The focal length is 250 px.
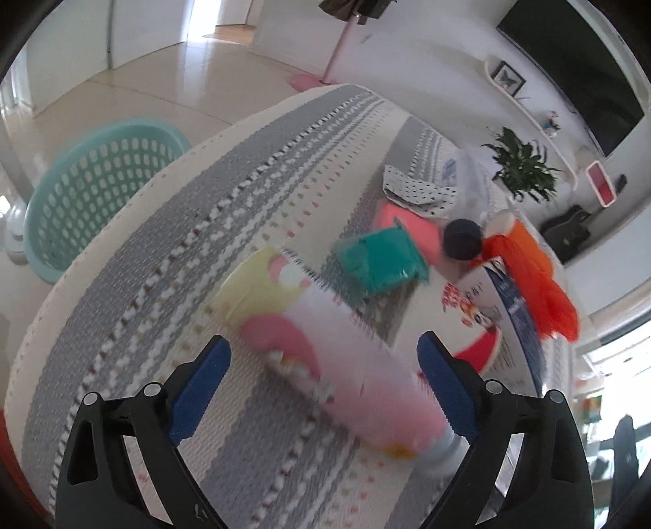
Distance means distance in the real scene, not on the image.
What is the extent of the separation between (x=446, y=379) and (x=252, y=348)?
0.336 ft

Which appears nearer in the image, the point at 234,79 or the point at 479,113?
the point at 234,79

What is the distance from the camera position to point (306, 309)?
109 millimetres

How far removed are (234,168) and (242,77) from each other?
1310 mm

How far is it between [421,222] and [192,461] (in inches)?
9.19

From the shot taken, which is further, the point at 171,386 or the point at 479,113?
the point at 479,113

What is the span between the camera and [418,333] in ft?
0.494

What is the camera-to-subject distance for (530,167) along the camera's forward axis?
0.908m

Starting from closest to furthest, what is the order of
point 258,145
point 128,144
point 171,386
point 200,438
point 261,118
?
1. point 171,386
2. point 200,438
3. point 258,145
4. point 261,118
5. point 128,144

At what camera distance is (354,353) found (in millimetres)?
108

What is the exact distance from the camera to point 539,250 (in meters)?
0.228

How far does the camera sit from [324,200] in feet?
0.667

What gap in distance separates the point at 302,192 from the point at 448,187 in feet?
0.484

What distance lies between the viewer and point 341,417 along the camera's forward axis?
113 millimetres

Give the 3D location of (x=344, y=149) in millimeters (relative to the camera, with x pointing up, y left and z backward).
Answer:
(128, -20, -249)

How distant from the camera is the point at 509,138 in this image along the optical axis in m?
0.951

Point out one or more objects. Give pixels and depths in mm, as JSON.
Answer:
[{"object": "teal packet", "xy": [381, 261], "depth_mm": 165}, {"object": "striped tablecloth", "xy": [171, 244], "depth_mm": 140}, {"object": "dark round cap", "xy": [462, 242], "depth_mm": 205}, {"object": "pink packet", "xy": [411, 224], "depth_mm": 193}, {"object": "crumpled orange bag", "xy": [537, 285], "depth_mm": 162}, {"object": "polka-dot wrapper", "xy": [415, 189], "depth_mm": 228}]

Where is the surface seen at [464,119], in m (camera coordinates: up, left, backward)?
(0.915, -0.850, -1.170)
